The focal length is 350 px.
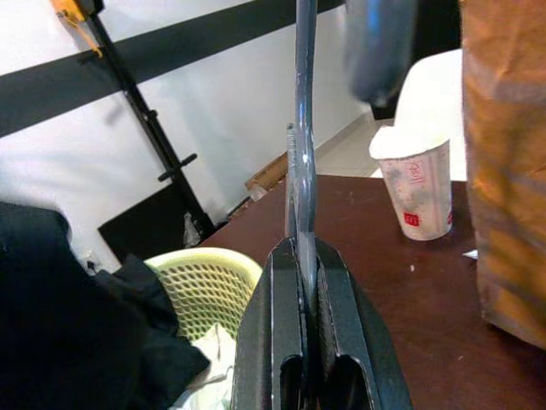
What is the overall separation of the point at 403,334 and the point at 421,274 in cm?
8.2

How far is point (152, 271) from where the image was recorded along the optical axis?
1.343 feet

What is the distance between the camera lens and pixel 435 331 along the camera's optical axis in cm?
31.5

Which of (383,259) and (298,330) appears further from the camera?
(383,259)

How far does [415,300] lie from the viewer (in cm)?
35.5

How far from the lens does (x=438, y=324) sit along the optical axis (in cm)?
32.0

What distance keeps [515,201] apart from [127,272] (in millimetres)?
389

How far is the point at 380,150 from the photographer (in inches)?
15.74

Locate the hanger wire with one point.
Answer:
(304, 145)

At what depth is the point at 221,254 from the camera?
39.2cm

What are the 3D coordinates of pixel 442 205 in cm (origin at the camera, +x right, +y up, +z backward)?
(19.3, -0.9, -40.4)

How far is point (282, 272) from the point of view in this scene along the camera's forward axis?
83 mm

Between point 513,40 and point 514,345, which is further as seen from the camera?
point 514,345

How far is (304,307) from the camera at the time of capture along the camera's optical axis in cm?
8.0

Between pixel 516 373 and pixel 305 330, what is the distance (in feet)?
0.897

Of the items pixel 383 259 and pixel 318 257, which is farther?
pixel 383 259

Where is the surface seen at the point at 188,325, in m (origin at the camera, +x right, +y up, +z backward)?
(-0.107, -0.156, -0.423)

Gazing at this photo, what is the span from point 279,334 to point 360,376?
0.054ft
